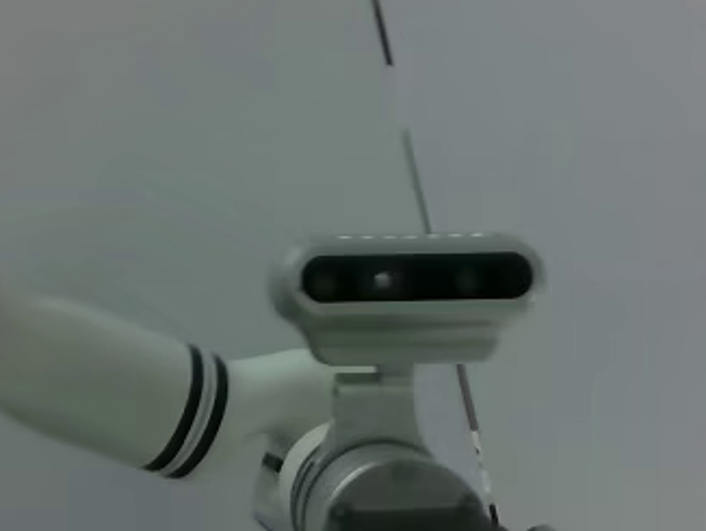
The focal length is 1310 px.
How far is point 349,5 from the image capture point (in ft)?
2.567

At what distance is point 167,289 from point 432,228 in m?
0.164

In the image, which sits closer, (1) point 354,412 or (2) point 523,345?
(1) point 354,412

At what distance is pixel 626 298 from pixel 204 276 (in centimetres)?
25.1

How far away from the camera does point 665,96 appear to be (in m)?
0.772

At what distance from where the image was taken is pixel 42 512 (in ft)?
2.621

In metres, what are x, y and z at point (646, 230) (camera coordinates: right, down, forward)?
(0.170, -0.019, 0.777)

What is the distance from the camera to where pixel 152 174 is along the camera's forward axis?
0.791 meters

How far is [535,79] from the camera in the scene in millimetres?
773

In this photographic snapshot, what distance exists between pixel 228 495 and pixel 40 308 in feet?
1.045

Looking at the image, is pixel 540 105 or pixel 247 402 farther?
pixel 540 105

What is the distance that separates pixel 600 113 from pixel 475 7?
0.310 feet

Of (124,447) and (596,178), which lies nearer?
(124,447)

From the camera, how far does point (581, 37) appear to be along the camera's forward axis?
77.2 centimetres

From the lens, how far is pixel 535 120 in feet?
2.541

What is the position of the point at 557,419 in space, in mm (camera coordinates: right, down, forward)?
(122, 92, 782)

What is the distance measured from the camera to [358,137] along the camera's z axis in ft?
2.580

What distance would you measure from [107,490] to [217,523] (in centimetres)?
7.1

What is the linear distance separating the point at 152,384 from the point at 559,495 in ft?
1.102

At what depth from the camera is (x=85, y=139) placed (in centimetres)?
79.0

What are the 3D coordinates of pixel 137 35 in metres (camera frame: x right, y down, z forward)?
(-0.128, -0.136, 0.786)
